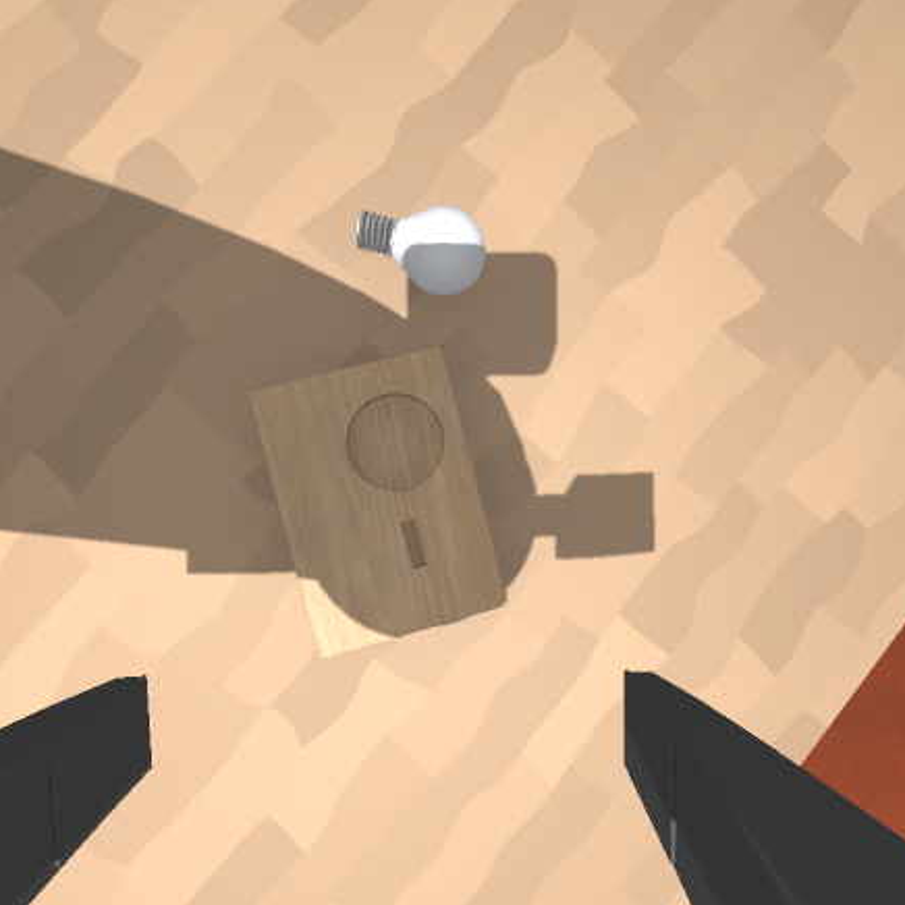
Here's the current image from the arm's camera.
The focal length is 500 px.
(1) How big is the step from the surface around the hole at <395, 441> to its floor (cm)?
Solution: 0.6
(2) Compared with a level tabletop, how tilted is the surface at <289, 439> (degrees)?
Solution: 0
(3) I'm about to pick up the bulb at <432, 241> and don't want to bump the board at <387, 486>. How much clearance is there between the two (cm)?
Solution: 1.9
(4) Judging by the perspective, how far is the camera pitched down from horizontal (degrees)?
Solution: 85
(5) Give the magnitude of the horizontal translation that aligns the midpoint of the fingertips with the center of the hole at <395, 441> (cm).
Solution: 5.5
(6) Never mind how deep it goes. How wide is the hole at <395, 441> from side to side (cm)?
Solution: 3.7
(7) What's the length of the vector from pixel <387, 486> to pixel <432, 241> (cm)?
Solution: 9.2
